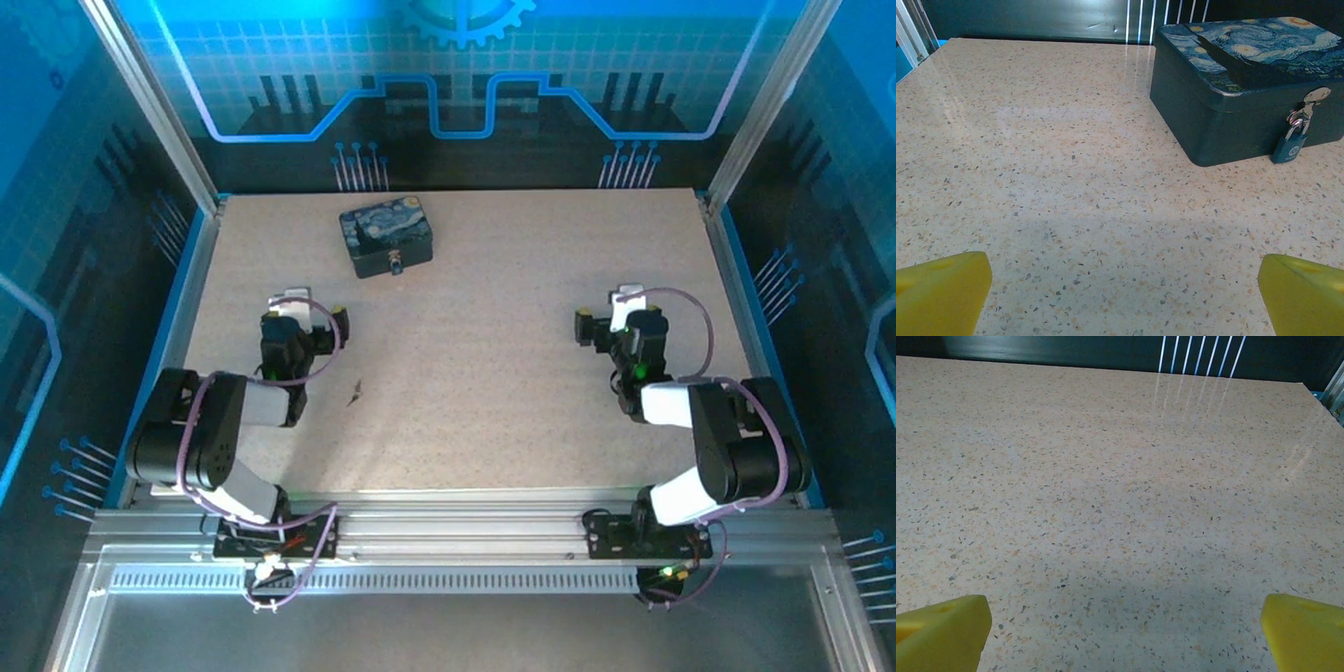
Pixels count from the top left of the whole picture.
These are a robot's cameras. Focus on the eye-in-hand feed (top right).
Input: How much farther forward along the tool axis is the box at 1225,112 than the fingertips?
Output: 12.5 cm
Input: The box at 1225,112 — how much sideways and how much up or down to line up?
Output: 7.2 cm right, 2.0 cm up
